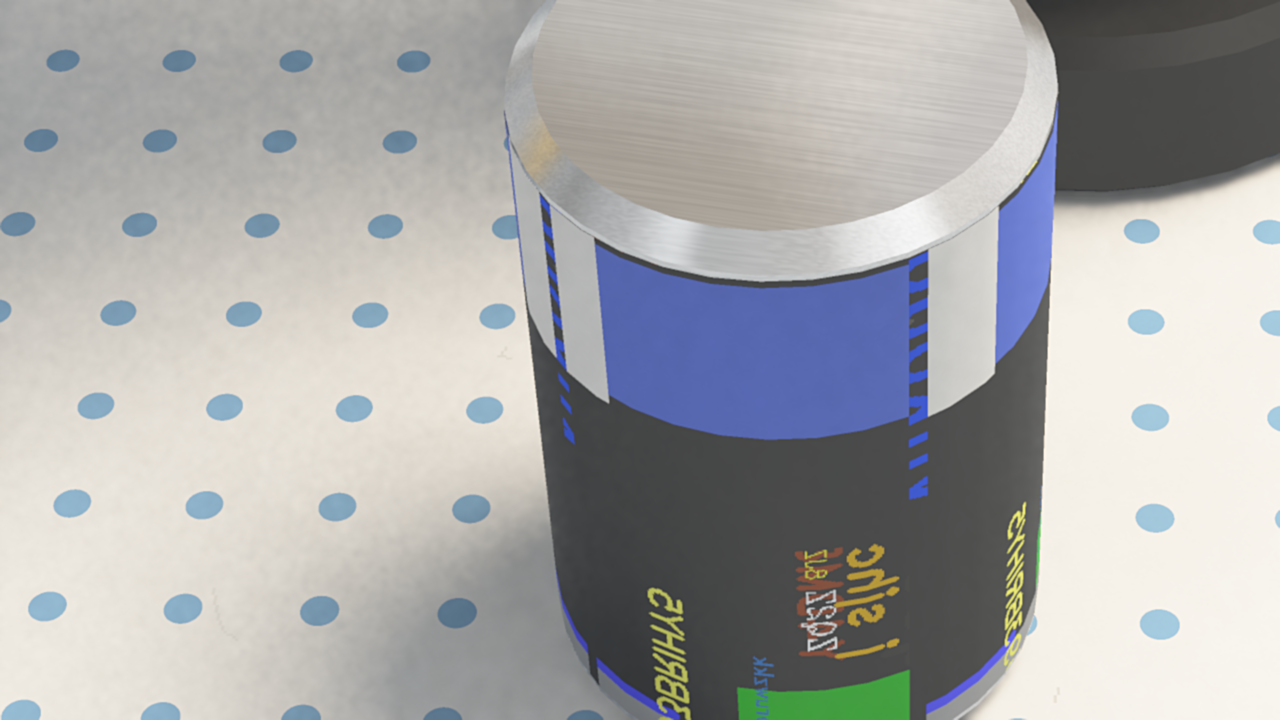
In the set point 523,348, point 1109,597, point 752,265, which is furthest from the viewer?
point 523,348

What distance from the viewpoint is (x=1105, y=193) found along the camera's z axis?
60.1 centimetres

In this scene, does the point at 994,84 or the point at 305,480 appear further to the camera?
the point at 305,480

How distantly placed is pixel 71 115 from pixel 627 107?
20.0 centimetres

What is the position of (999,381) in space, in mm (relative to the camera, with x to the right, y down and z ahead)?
(49, 3, 474)

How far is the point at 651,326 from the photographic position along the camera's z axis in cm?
45.4

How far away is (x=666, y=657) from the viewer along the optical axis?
1.654ft

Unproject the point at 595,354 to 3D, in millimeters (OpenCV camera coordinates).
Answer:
(-6, -1, 466)

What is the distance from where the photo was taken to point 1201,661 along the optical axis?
52.9cm

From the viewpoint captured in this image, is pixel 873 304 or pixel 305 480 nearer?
pixel 873 304

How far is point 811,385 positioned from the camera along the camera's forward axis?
1.493 feet

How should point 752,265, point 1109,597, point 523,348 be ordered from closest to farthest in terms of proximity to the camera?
point 752,265 → point 1109,597 → point 523,348

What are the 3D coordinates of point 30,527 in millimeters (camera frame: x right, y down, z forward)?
(-98, 27, 561)

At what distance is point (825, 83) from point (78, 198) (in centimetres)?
19.9

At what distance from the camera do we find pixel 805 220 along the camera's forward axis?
0.442 metres

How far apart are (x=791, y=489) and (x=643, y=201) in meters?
0.049

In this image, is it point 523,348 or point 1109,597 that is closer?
point 1109,597

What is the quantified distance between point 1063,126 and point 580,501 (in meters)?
0.135

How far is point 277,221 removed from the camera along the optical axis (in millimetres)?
608

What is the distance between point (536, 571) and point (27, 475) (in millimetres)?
87

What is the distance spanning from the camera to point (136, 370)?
58.5 cm

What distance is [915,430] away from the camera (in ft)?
1.532

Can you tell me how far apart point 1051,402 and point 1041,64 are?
11.5 centimetres
